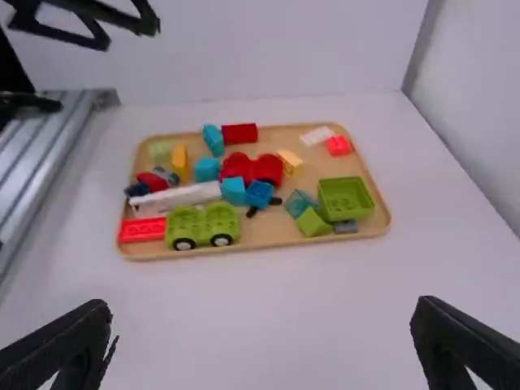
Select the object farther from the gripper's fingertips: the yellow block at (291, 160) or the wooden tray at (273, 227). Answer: yellow block
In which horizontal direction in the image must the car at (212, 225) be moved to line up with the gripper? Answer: right
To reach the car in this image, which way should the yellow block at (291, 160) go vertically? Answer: down
